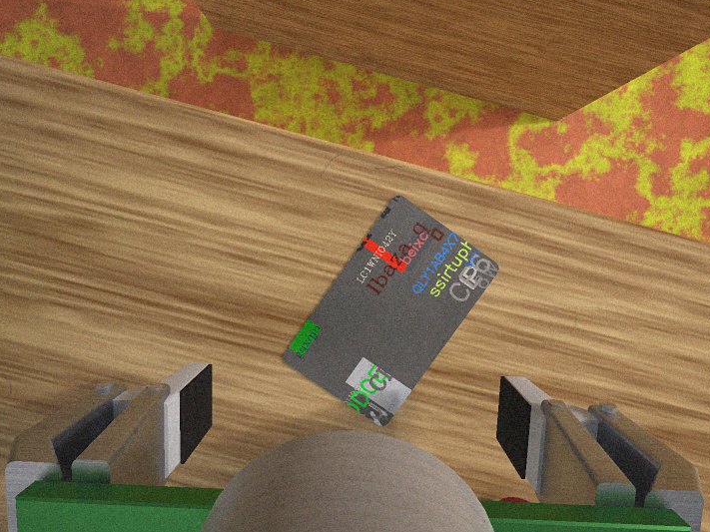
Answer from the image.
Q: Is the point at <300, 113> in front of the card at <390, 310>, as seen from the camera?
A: no
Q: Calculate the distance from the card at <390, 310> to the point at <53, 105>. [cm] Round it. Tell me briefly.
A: Around 16 cm, point to point.
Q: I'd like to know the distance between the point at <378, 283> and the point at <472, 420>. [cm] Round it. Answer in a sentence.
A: I get 7 cm.
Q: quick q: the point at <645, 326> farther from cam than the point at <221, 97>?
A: no
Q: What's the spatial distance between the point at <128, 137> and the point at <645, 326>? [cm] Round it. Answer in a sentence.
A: I get 23 cm.
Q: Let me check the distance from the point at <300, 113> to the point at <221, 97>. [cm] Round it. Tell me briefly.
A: Roughly 19 cm.
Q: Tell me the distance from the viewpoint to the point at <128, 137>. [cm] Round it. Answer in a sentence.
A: Its depth is about 17 cm.
